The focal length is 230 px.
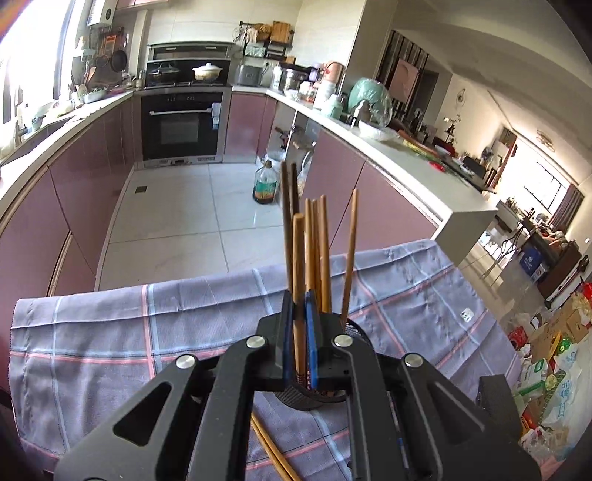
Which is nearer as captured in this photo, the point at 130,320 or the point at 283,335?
the point at 283,335

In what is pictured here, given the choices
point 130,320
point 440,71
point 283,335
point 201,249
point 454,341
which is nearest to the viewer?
point 283,335

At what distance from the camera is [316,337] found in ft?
0.274

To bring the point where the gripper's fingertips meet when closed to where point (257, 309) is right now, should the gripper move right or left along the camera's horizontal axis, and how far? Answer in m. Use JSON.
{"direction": "left", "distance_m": 0.056}

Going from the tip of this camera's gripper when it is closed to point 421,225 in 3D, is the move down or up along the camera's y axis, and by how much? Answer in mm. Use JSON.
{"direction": "up", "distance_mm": 78}

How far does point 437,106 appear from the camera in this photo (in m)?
3.338

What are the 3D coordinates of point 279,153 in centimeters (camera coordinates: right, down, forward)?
(-15.2, -71.1, 179.2)

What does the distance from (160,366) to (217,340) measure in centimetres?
8.5

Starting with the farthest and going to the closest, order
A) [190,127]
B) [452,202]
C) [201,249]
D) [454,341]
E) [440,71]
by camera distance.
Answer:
[440,71]
[190,127]
[201,249]
[452,202]
[454,341]

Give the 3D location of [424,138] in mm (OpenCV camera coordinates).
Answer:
(1413, -1125, 2071)

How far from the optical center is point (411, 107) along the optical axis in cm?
313.6

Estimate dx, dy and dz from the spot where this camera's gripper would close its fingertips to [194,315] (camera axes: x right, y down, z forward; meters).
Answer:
(-0.139, 0.068, 0.140)

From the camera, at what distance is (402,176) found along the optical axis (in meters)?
0.695

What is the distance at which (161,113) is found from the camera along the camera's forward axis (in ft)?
4.883

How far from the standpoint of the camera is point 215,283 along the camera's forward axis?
311 mm

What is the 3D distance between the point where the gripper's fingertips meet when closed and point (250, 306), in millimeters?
196

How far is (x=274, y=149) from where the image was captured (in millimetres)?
1859

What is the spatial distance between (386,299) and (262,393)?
258 mm

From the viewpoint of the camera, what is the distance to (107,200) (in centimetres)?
108.2

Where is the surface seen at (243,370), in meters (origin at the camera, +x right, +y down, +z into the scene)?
(-0.018, 0.042, 0.063)

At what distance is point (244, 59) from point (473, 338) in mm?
2756

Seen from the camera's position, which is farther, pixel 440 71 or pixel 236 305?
pixel 440 71

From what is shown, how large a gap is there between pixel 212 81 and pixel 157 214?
1324 mm

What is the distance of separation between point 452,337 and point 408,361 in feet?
1.287

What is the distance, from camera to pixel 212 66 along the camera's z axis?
1567 millimetres

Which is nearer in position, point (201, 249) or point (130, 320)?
point (130, 320)

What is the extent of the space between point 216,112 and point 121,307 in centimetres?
200.8
